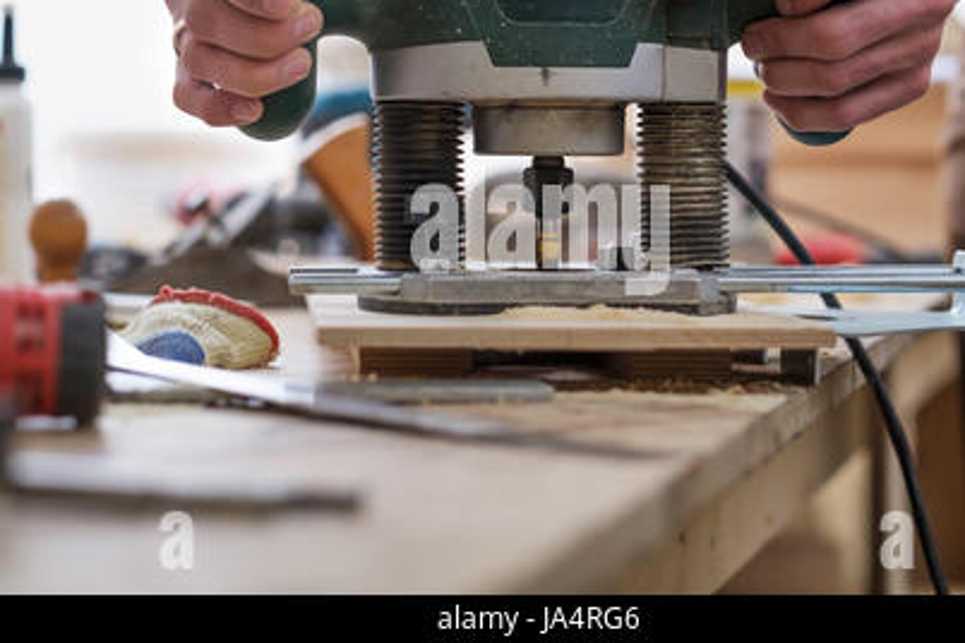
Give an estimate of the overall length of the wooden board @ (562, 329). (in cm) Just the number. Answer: 21.6
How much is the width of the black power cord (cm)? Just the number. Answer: 0.7
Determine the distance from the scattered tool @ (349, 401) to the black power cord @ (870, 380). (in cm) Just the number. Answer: 30.5
